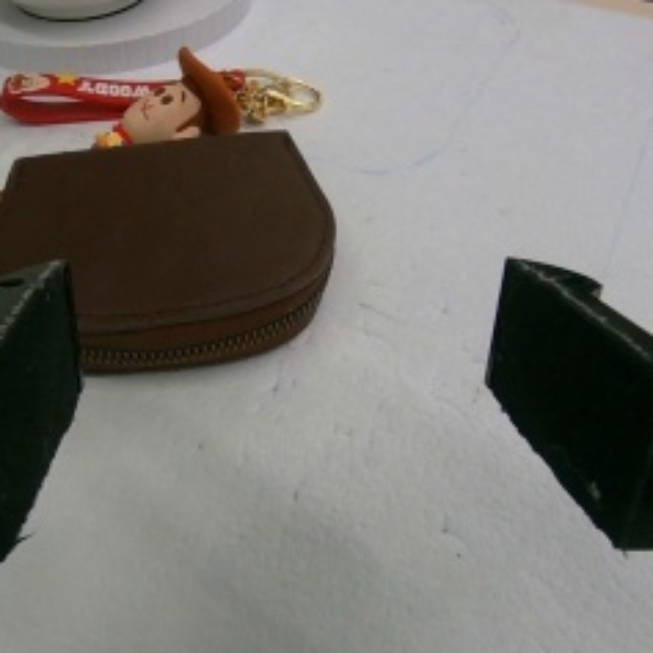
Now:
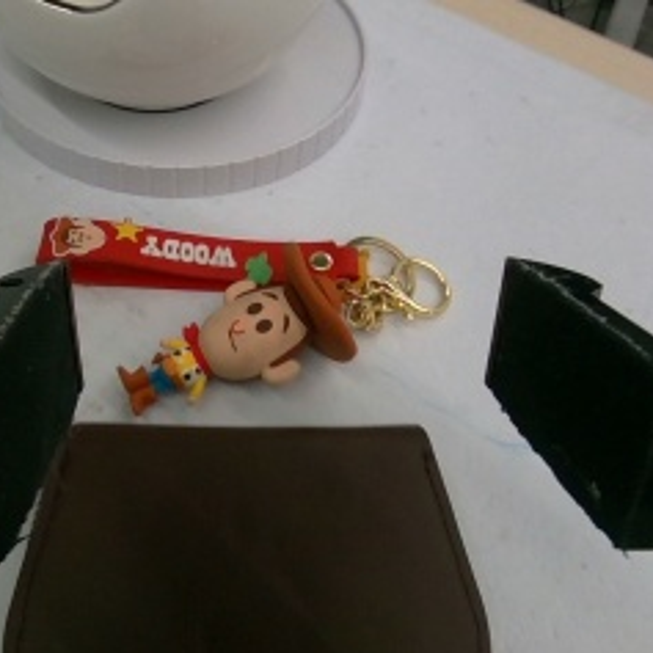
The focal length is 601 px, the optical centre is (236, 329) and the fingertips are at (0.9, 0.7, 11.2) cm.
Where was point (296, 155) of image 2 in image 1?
[196, 33]
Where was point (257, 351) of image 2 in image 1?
[164, 117]
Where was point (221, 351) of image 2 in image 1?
[137, 122]
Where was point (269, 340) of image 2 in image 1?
[172, 108]
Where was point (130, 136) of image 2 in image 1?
[70, 34]
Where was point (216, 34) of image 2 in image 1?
out of view
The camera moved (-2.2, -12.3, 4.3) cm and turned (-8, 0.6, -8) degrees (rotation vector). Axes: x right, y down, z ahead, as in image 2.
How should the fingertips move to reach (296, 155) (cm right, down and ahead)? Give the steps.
Match in image 1: (196, 33)
Lens distortion: small
With the camera's turn undone = (196, 33) rotated by (8, -0.6, 8) degrees = (237, -83)
Disparity in y = -83 - 155 = -238 px
Pixels from centre = -83 - 329 = -412 px
Depth = (focal length * move down - pixels from centre * move ahead) / disparity = (601 * (-12.3) - (-412) * 4.3) / (-238) = (-7392.3 - (-1771.6)) / (-238) = -5620.7 / (-238) = 23.6 cm
Right of the camera = (x - centre x) * depth / focal length = (296 - 236) * 23.6 / 601 = 2.4 cm
Down from the camera = (y - centre y) * depth / focal length = (155 - 329) * 23.6 / 601 = -6.8 cm
From the fingertips = (right, down, depth) - fingertips = (2.4, -6.8, 23.6) - (0.9, 0.7, 11.2) = (1.5, -7.5, 12.4) cm
Between the fingers? no
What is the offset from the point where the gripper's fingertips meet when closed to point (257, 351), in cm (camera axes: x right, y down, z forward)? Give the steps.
Match in image 1: (164, 117)
Lens distortion: small
With the camera's turn undone = (164, 117) rotated by (8, -0.6, 8) degrees = (191, 8)
Disparity in y = 8 - 351 = -343 px
Pixels from centre = 8 - 329 = -321 px
Depth = (focal length * move down - pixels from centre * move ahead) / disparity = (601 * (-12.3) - (-321) * 4.3) / (-343) = (-7392.3 - (-1380.3)) / (-343) = -6012 / (-343) = 17.5 cm
Right of the camera = (x - centre x) * depth / focal length = (257 - 236) * 17.5 / 601 = 0.6 cm
Down from the camera = (y - centre y) * depth / focal length = (351 - 329) * 17.5 / 601 = 0.6 cm
From the fingertips = (right, down, depth) - fingertips = (0.6, 0.6, 17.5) - (0.9, 0.7, 11.2) = (-0.3, -0.1, 6.3) cm
Between the fingers? no
